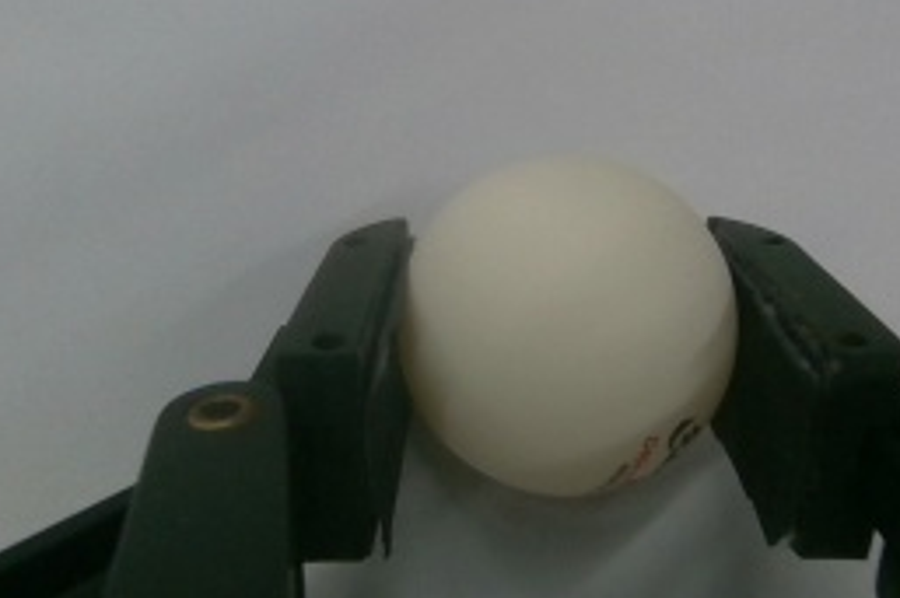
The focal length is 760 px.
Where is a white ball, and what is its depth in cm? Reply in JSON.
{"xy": [569, 330], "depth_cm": 6.9}
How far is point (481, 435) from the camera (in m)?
0.076
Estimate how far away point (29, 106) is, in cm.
12.8
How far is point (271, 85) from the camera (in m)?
0.133
